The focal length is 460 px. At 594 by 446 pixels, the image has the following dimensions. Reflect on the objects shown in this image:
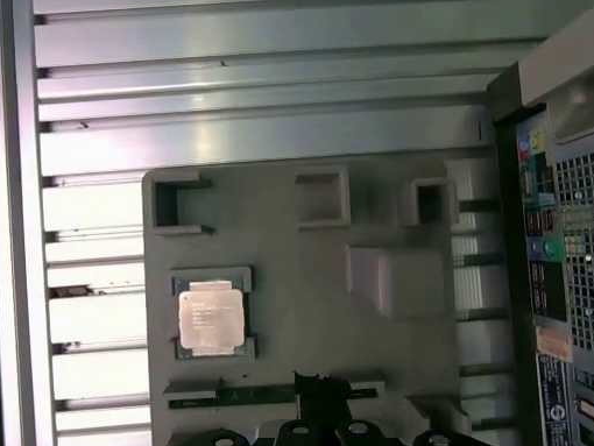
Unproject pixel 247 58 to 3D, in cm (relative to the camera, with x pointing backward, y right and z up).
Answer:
(-33.7, -3.6, 12.0)

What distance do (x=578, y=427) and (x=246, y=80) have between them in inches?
13.13

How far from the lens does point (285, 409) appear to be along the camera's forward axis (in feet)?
1.038

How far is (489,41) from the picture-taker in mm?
343

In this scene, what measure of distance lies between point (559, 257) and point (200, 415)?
10.12 inches

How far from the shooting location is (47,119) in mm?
329

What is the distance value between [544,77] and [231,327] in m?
0.244

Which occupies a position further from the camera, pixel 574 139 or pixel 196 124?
pixel 196 124

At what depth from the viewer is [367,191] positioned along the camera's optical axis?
33.0cm

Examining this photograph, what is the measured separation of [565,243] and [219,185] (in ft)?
0.739

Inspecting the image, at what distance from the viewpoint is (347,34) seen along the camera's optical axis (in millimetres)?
338

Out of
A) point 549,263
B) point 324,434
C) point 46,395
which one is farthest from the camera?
point 46,395

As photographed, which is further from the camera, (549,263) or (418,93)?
(418,93)

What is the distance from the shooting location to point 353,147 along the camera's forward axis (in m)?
0.335

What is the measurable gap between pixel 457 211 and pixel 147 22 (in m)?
0.256

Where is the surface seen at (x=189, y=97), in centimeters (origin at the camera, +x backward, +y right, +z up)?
(-33.4, -7.8, 9.1)

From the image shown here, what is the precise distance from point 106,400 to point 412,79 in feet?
1.051

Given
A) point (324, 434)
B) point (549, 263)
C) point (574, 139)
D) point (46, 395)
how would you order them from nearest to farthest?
point (324, 434)
point (574, 139)
point (549, 263)
point (46, 395)

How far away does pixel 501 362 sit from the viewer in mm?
335

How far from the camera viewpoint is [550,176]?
0.943ft

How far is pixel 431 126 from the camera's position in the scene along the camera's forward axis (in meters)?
0.339

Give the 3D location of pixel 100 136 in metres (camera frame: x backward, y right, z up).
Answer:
(-0.330, -0.141, 0.062)
